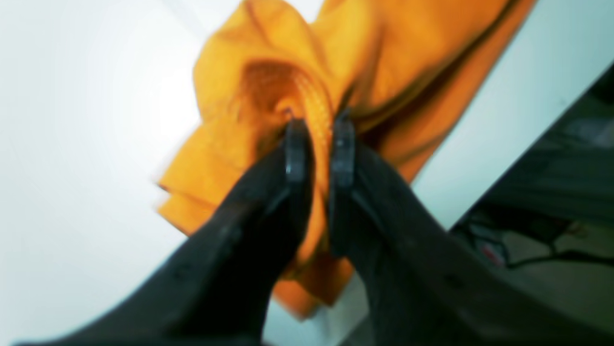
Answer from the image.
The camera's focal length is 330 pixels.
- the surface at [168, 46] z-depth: 174 millimeters
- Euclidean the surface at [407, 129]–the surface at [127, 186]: 152 millimeters
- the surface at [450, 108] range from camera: 171 millimeters
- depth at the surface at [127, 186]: 181 millimeters
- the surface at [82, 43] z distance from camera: 173 millimeters
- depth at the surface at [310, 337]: 189 millimeters
